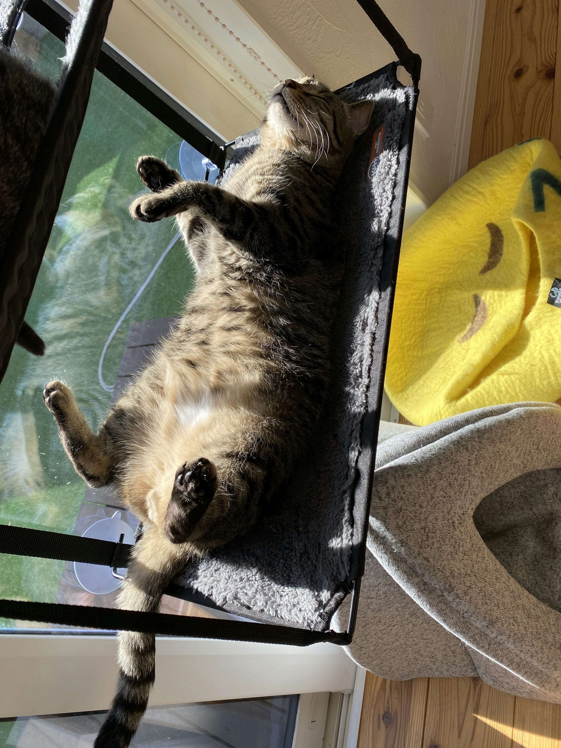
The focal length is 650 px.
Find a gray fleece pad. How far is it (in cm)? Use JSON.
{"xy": [328, 473], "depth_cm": 55.4}
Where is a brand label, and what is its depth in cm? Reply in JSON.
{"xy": [375, 152], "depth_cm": 64.9}
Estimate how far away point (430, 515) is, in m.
0.535
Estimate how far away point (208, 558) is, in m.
0.577
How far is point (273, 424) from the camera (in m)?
0.594
